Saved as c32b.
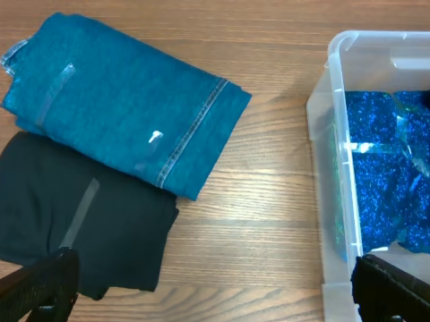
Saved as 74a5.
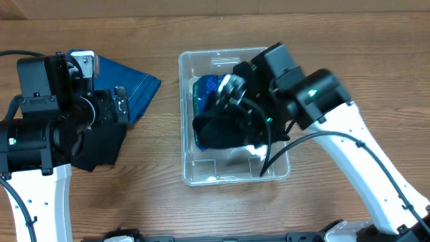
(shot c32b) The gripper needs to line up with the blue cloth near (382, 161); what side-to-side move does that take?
The left-right offset of the blue cloth near (382, 161) with respect to the end effector is 8.3 inches to the right.
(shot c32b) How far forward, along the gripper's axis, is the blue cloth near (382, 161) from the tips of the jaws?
Projected onto the approach axis, the distance from the fingertips to the blue cloth near (382, 161) comes to 10.4 inches.
